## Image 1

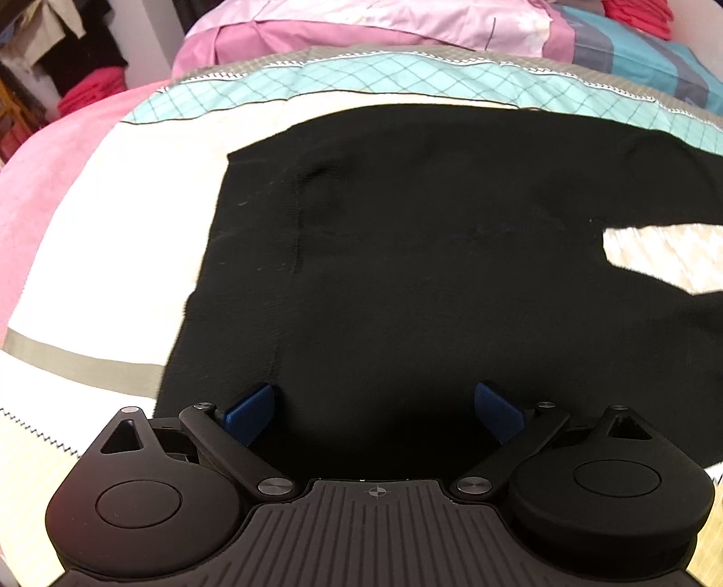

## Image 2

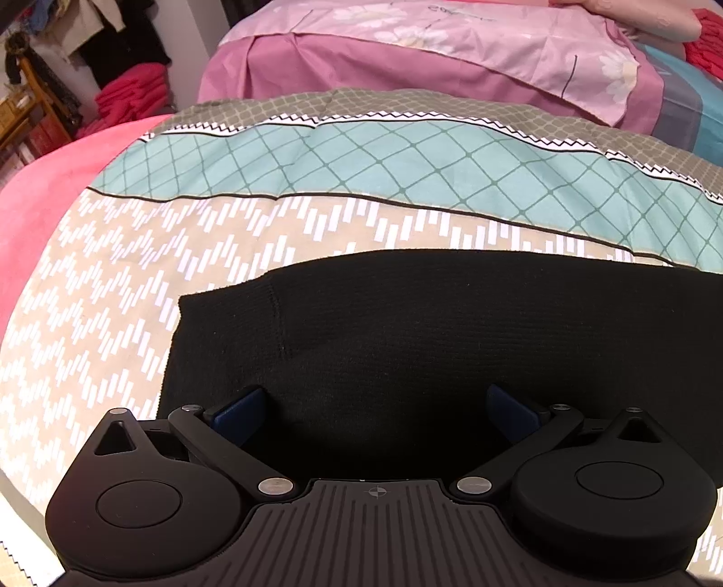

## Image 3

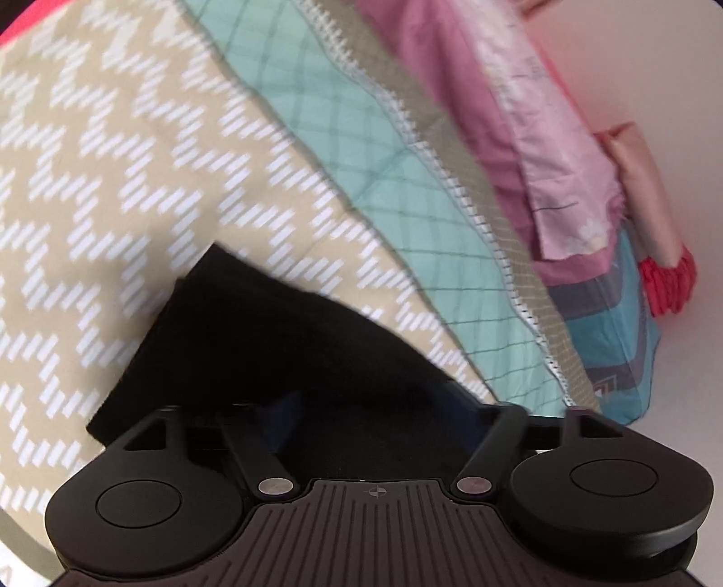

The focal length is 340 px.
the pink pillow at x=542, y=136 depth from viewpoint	0.586 metres.
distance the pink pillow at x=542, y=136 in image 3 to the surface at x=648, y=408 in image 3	1.178 metres.
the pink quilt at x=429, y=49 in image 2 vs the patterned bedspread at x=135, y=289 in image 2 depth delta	0.322 metres.
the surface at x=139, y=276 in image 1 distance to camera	0.207 metres.
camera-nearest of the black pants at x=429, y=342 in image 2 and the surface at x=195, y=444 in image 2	The surface at x=195, y=444 in image 2.
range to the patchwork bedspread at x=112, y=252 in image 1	0.215 metres.
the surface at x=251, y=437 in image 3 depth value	0.081 metres.
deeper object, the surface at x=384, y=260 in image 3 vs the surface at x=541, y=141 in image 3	The surface at x=541, y=141 in image 3.
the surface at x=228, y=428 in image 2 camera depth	0.100 metres.
